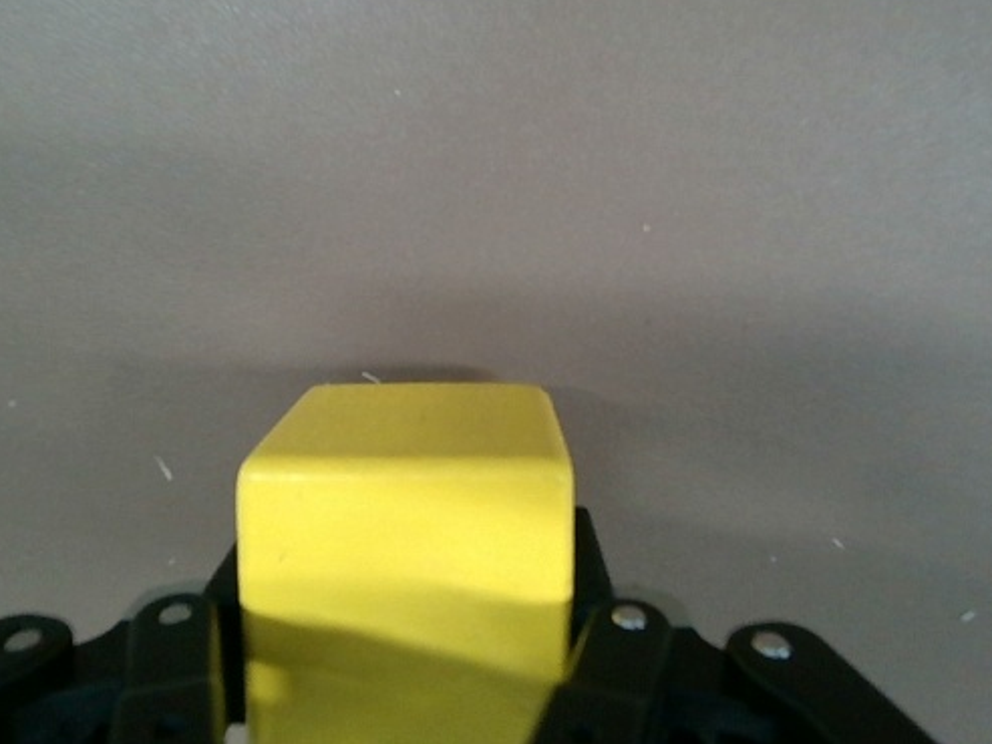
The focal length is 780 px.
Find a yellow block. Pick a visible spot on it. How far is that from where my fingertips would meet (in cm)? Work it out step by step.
Where the fingertips would meet: at (428, 549), depth ≈ 16.4 cm
Yellow block: at (405, 509), depth ≈ 11.2 cm
Ahead = object depth - fingertip depth = 11.2 - 16.4 = -5.2 cm
Right of the fingertips ≈ 0.0 cm
Down from the fingertips ≈ -2.5 cm
Distance = sqrt(ahead^2 + right^2 + down^2) = sqrt((-5.2)^2 + 0.0^2 + (-2.5)^2) = 5.8 cm
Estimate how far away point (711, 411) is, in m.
0.177
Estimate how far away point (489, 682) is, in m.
0.114
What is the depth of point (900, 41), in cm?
16.5
